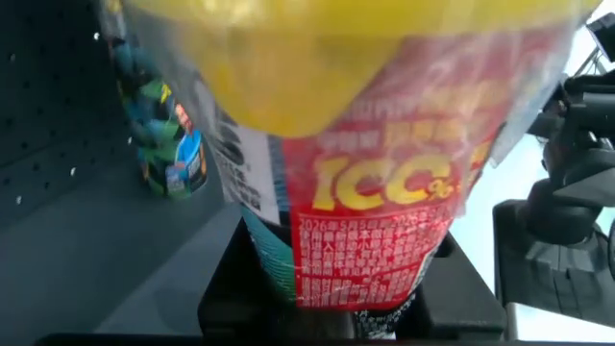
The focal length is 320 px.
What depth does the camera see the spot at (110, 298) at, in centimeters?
The depth is 25.5 centimeters.
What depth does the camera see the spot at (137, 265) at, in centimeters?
The depth is 28.0 centimeters.
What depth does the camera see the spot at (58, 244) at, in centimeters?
The depth is 28.9 centimeters.
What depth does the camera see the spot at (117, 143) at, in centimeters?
The depth is 37.1 centimeters.
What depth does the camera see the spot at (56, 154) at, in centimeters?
The depth is 31.2 centimeters.
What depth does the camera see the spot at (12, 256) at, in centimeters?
The depth is 27.5 centimeters.
